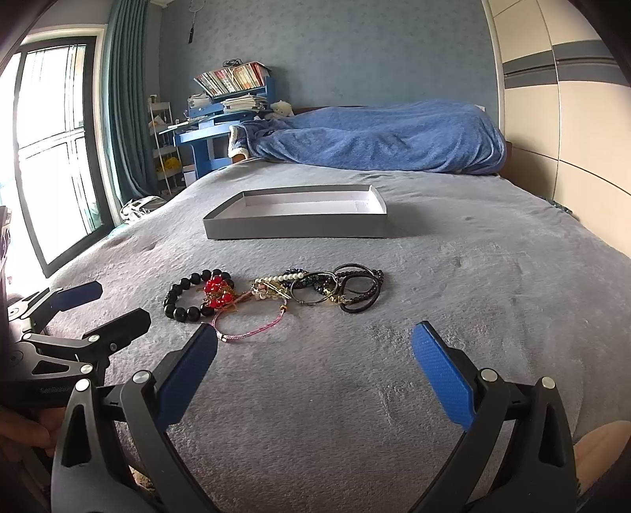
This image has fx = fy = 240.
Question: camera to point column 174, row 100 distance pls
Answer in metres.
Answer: 1.703 m

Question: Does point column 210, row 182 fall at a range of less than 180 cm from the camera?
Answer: yes

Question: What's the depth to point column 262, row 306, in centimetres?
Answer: 23.0 cm

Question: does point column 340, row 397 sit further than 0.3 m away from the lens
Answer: no

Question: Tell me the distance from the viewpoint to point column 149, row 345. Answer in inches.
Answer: 6.9 in

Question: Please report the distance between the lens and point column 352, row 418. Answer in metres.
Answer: 0.125 m

